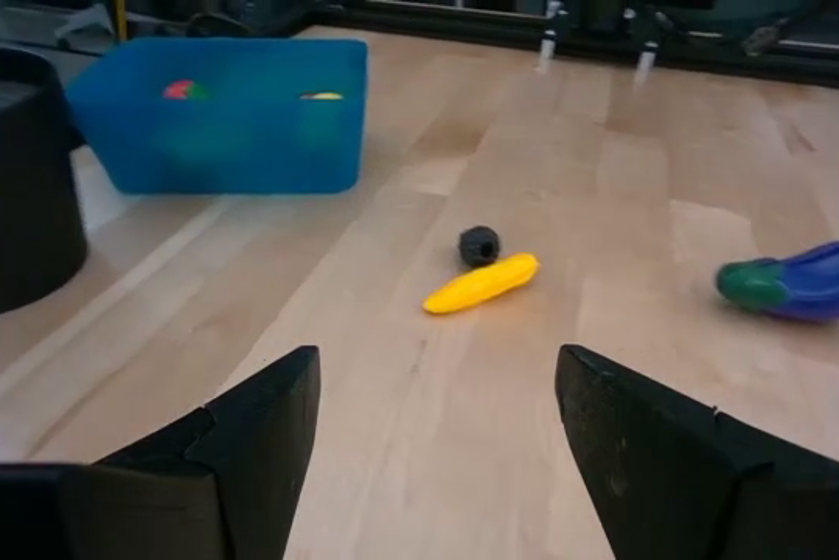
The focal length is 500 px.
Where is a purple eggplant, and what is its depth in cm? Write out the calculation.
Pixel: (799, 280)
Endpoints: (792, 256), (805, 320)
Span in the image = √((805 - 792)² + (320 - 256)²) = 65 px
Actual span ≈ 3.1 cm
Distance = focal length · actual span / span in the image = 500 · 3.1 / 65 = 23.8 cm
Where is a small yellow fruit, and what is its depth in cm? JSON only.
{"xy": [480, 283], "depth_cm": 25.0}
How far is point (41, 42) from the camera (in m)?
3.27
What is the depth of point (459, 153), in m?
0.38
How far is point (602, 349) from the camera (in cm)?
23.4
